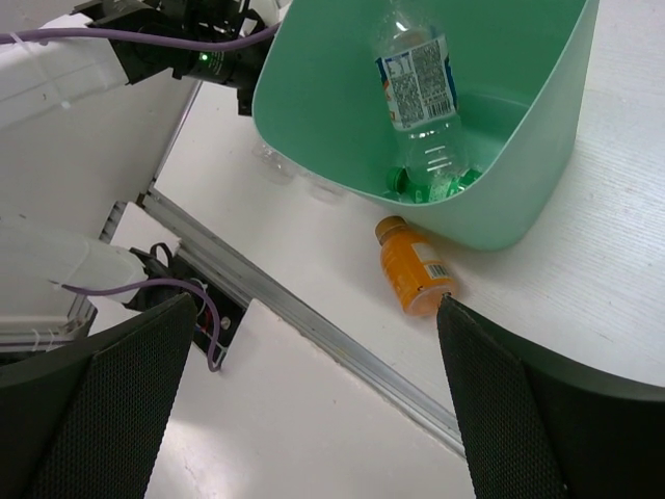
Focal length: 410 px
Quick one: the white-blue label at <421, 88> nearer the lens than the point at <414, 185>? Format: JSON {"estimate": true}
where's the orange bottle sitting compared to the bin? on the table, next to the bin
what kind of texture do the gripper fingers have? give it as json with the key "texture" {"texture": "fine ridges"}
How far back from the lens is the orange bottle at <416, 272>, in cm? Format: JSON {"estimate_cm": 43.2}
Checking: how far is the point at <414, 185> from the orange bottle at <416, 272>, in cm? Format: JSON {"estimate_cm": 9.7}
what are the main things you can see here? green bin, plastic bottles, gripper fingers, white robot arm parts, purple cable, white table
Could you figure out which of the point at <141, 346> and the point at <33, 86> is farther away? Format: JSON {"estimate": "point at <33, 86>"}
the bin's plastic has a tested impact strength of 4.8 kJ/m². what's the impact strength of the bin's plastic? the bin's plastic has an impact strength of 4.8 kJ/m².
